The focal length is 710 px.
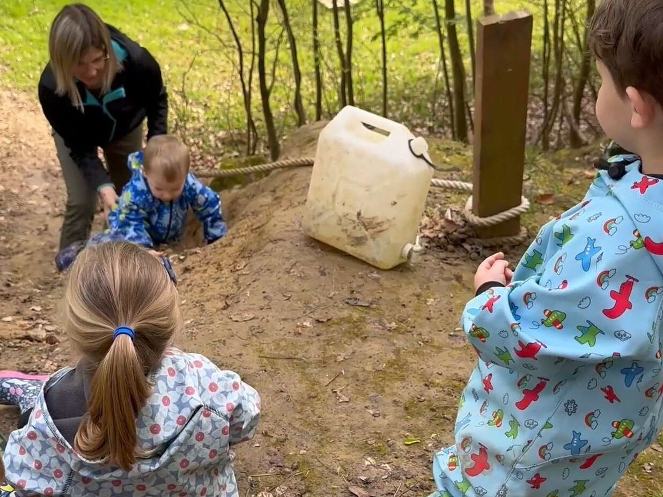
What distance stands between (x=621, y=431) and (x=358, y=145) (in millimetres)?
2146

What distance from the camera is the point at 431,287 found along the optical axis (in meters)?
3.45

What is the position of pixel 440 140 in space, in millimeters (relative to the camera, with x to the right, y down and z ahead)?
(801, -791, 5242)

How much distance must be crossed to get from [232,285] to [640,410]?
240 centimetres

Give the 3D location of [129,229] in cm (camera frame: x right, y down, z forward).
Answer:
(-116, -11, 412)

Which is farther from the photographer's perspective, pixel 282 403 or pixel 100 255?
pixel 282 403

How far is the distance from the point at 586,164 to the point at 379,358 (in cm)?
362

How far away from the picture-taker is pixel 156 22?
32.3 ft

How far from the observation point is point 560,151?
21.1 feet

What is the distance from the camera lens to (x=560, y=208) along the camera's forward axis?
14.1 ft

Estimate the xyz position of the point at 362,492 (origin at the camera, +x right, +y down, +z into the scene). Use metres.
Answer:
(0.10, 0.80, 2.35)

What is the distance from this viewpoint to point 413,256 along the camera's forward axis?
11.8 ft

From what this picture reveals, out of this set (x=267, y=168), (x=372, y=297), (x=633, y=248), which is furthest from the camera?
(x=267, y=168)

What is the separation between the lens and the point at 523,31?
319 centimetres

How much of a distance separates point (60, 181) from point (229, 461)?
4.91 metres

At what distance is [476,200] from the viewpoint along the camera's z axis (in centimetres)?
359

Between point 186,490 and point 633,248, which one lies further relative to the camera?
point 186,490

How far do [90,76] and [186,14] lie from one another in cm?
606

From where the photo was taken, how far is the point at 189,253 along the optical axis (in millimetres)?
4301

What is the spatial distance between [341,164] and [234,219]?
1.57 metres

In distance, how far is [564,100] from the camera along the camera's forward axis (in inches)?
259

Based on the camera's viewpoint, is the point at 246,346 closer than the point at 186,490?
No

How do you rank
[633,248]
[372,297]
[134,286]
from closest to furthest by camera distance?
[633,248] < [134,286] < [372,297]
